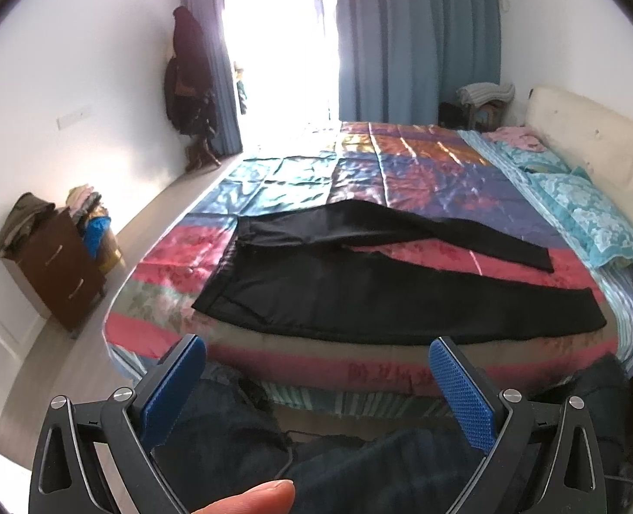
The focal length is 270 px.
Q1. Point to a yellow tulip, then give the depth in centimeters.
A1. can't see any yellow tulip

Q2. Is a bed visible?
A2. yep

